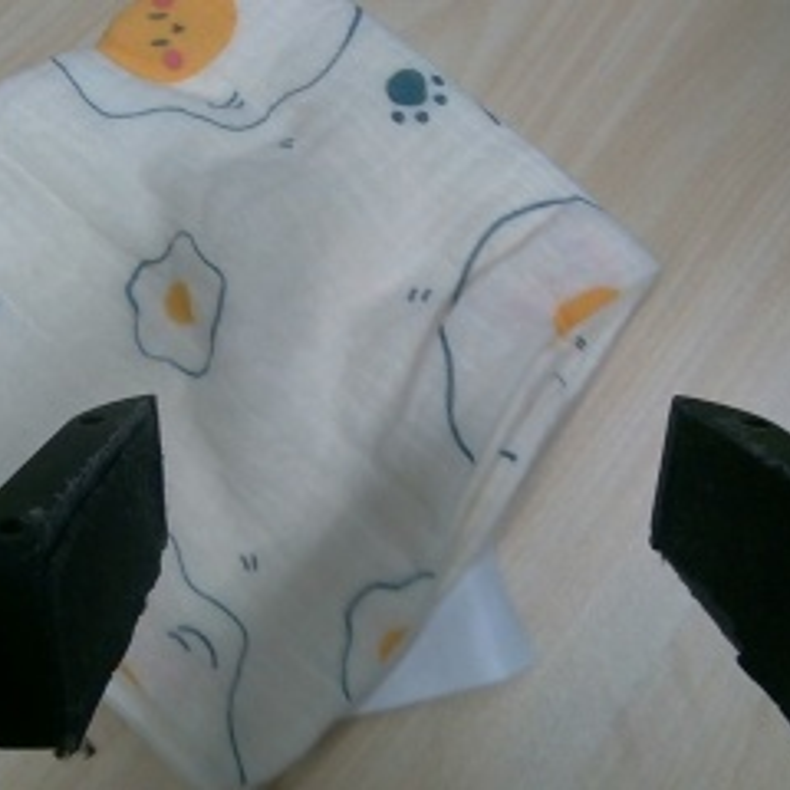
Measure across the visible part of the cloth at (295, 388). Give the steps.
Actual span ≈ 14.8 cm
Endpoints: (10, 80), (462, 568)
Apparent span = sqrt((462 - 10)^2 + (568 - 80)^2) = 665 px
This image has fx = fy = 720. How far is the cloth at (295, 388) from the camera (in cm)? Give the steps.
Depth = focal length * actual span / apparent span = 720 * 14.8 / 665 = 16.0 cm
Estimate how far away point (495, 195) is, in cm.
16.5
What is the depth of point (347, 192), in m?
0.163
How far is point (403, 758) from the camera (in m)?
0.152
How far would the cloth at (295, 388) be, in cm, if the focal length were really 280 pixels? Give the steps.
Depth = focal length * actual span / apparent span = 280 * 14.8 / 665 = 6.2 cm
